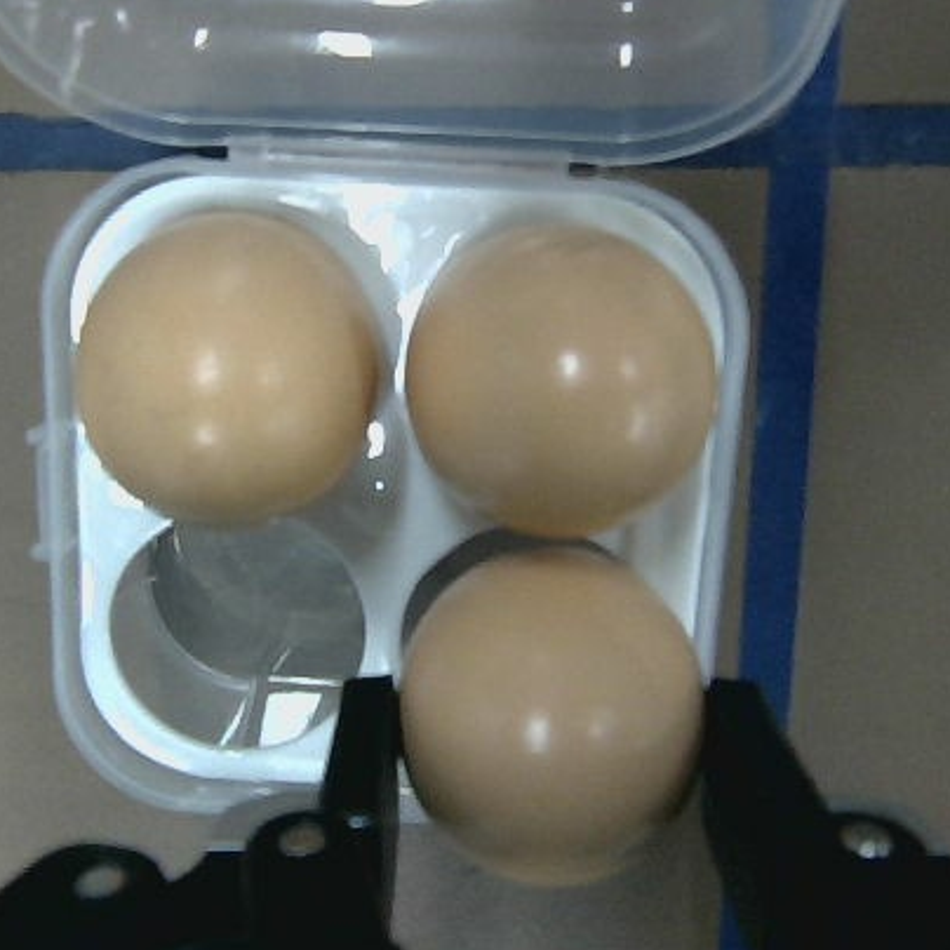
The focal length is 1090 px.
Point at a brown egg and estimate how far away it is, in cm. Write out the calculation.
Pixel: (549, 685)
Opposite edges: (551, 549), (551, 885)
Size in the image = 885 − 549 = 336 px
Actual size ≈ 4.3 cm
Distance = focal length × actual size ÷ size in the image = 1090 × 4.3 ÷ 336 = 13.9 cm
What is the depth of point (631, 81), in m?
0.18
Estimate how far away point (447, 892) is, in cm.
21.7
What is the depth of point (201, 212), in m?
0.16
